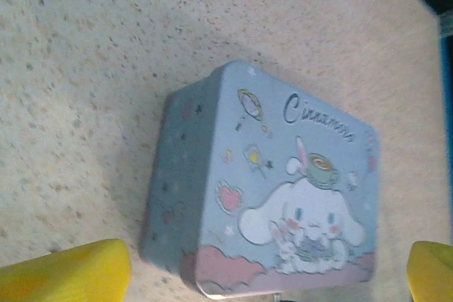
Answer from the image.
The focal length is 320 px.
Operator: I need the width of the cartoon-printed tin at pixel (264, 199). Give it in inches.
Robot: around 5 inches
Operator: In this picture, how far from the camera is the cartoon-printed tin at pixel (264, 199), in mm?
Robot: around 189 millimetres
